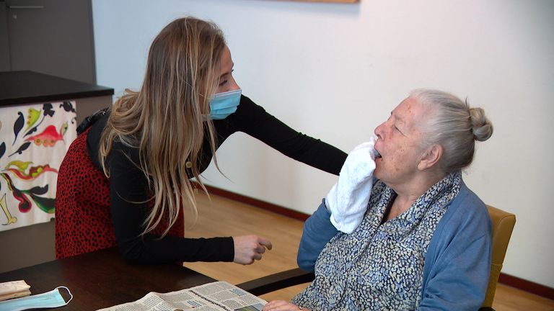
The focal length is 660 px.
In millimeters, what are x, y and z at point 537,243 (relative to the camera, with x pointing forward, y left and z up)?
(3295, -1309, -443)

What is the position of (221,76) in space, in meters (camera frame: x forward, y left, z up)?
(1.74, 0.15, 0.21)

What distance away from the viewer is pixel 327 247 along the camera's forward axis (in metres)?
1.83

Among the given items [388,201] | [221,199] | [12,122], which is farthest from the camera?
[221,199]

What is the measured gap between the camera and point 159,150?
1.67m

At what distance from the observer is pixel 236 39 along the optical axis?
180 inches

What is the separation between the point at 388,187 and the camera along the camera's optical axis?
182 centimetres

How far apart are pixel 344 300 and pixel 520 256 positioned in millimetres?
1990

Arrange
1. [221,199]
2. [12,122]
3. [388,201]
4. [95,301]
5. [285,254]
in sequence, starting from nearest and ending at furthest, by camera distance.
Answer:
[95,301] → [388,201] → [12,122] → [285,254] → [221,199]

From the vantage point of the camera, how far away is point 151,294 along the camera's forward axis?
1.54 metres

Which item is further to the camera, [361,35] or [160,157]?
[361,35]

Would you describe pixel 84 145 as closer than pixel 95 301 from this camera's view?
No

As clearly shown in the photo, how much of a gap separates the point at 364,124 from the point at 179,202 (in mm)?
2295

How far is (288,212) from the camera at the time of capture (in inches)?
175

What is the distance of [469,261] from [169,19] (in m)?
3.92

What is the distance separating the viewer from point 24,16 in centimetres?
552

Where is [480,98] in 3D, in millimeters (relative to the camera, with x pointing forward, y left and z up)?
(3379, -1049, 291)

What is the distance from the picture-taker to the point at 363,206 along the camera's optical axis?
1758 millimetres

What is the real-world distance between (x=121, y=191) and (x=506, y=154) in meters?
2.28

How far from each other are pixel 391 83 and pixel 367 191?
2.07m

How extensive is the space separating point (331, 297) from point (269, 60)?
2832 mm

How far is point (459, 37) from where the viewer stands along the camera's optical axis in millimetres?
3396

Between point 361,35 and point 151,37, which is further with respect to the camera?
point 151,37
